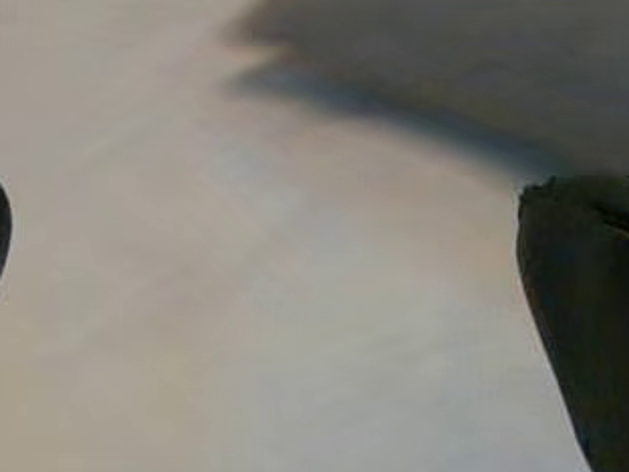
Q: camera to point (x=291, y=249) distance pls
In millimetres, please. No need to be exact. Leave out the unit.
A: 436
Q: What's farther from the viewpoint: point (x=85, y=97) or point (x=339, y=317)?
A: point (x=85, y=97)
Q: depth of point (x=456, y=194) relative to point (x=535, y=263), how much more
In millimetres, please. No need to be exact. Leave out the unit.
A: 365
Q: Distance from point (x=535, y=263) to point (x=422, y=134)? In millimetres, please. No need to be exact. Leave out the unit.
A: 412
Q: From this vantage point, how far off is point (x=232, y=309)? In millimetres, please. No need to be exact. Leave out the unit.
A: 406
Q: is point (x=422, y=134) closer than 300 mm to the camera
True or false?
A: False.
